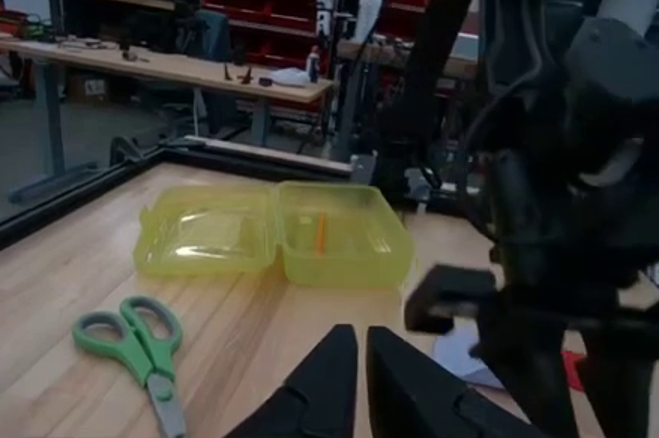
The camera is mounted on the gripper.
Q: Please find the distance between the green-handled scissors at (144, 351) and the gripper's fingertips. Give it in cm.
A: 30.4 centimeters
